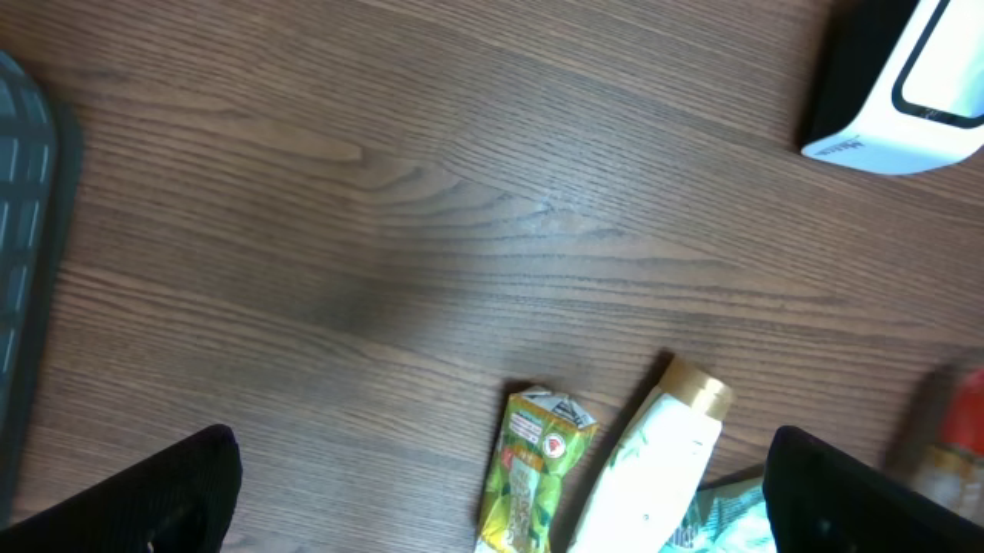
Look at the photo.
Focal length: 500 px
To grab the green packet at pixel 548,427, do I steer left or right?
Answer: right
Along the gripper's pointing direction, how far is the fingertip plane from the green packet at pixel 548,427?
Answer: ~16.7 centimeters
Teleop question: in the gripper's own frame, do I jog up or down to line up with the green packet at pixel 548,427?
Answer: down
